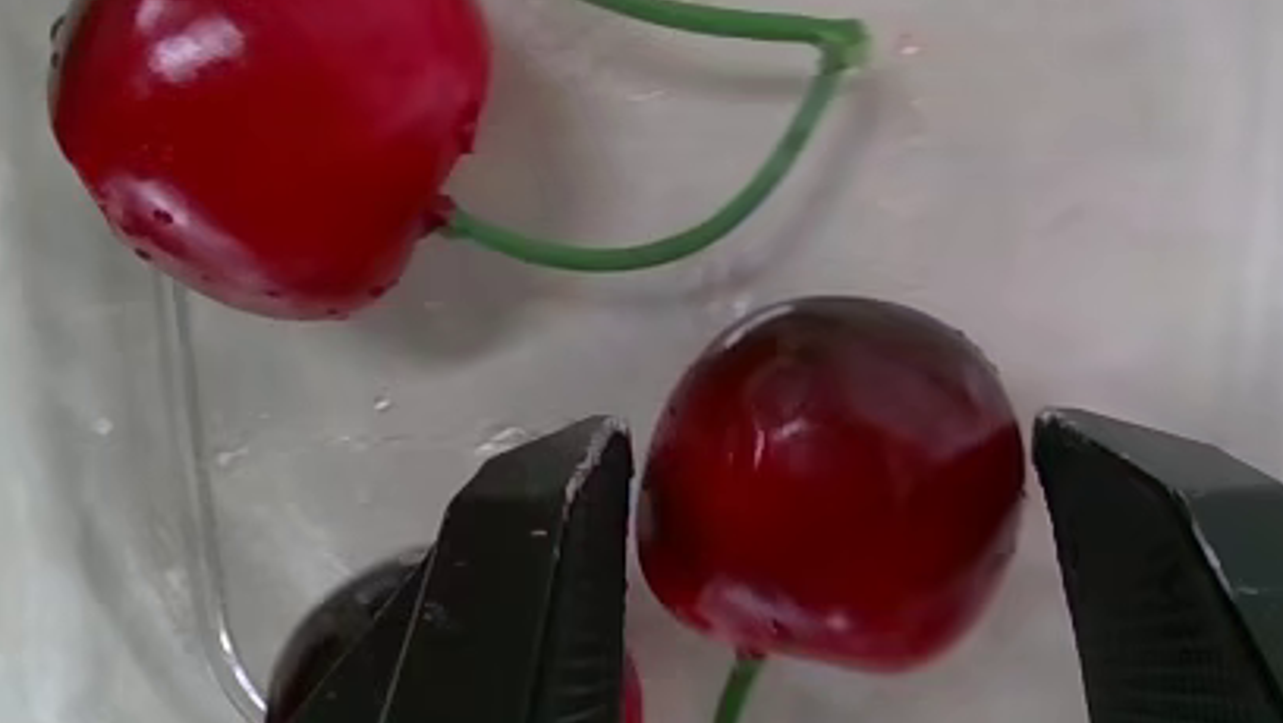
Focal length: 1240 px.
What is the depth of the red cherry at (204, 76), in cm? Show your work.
True size ≈ 3.0 cm
Edge pixels: (67, 22), (447, 173)
Size in pixels = √((447 − 67)² + (173 − 22)²) = 409 px
Distance from the camera = focal length × true size / size in pixels = 1240 × 3.0 / 409 = 9.1 cm
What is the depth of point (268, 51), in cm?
9.1
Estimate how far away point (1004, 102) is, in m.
0.110
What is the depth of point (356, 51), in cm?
9.4
